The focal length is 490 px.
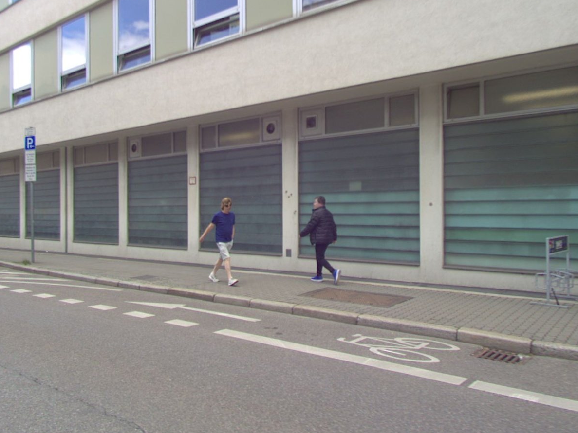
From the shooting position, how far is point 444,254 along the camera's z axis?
9259 mm

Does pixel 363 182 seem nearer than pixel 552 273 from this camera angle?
No

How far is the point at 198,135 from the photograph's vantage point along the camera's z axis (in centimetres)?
1327

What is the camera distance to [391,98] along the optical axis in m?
10.0

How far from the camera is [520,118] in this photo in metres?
8.50

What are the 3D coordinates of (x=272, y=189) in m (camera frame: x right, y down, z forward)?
(-0.41, -0.65, 11.75)

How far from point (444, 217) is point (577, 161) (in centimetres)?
229

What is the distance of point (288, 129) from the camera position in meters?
11.4

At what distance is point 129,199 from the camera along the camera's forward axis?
1527 centimetres

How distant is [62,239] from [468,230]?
14633mm

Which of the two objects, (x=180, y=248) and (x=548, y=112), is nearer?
(x=548, y=112)

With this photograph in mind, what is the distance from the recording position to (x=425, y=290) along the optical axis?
8654 mm

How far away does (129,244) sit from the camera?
15.3 m

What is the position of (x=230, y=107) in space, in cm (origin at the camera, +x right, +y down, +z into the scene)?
(-137, -247, 1125)

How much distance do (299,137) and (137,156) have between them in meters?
6.25

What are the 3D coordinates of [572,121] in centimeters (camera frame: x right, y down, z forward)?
(456, -148, 804)

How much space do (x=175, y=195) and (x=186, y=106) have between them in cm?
289

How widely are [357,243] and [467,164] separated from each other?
273 cm

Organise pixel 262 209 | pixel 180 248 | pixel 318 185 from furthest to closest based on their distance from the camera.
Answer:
pixel 180 248
pixel 262 209
pixel 318 185

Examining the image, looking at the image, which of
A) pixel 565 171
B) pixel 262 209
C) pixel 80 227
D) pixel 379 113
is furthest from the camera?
pixel 80 227

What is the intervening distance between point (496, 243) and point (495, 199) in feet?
2.46

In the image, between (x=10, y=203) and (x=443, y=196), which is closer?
(x=443, y=196)

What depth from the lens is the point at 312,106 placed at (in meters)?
11.0
